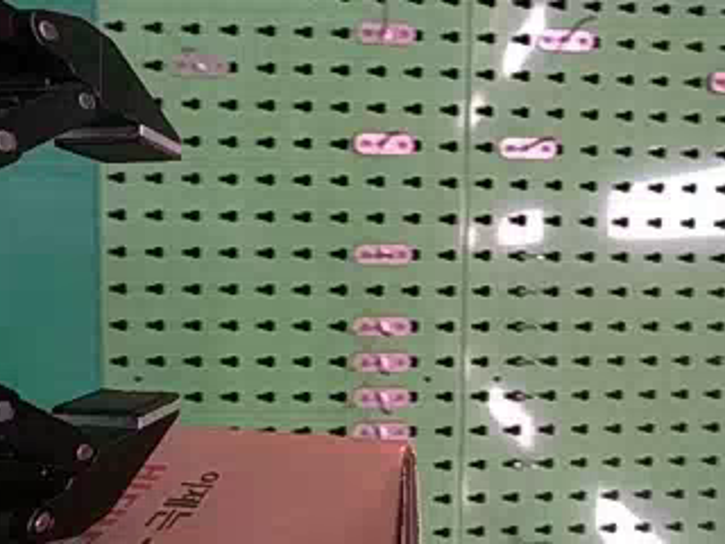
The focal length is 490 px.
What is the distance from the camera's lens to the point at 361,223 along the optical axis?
0.67 meters

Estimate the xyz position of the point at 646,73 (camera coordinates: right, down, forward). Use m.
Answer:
(0.392, -0.273, 0.649)

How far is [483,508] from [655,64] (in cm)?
67.4

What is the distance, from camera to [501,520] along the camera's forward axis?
0.70 meters

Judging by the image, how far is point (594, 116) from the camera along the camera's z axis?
0.67 m

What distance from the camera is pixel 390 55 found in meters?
0.65

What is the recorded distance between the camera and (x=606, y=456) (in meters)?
0.69

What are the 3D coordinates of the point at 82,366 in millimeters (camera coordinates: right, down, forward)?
(-374, 126, 671)

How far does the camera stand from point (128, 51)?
2.149 ft

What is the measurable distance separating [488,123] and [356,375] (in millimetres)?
391

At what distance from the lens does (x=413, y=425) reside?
27.47 inches

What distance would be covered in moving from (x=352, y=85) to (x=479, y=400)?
472 mm

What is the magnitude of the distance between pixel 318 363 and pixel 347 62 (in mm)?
409

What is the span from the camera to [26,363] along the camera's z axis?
667 mm

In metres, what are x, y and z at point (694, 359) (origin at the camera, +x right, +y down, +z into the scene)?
(0.486, 0.128, 0.685)

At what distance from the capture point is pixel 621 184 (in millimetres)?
670

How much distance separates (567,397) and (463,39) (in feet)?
1.71

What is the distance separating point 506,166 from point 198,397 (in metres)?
0.53
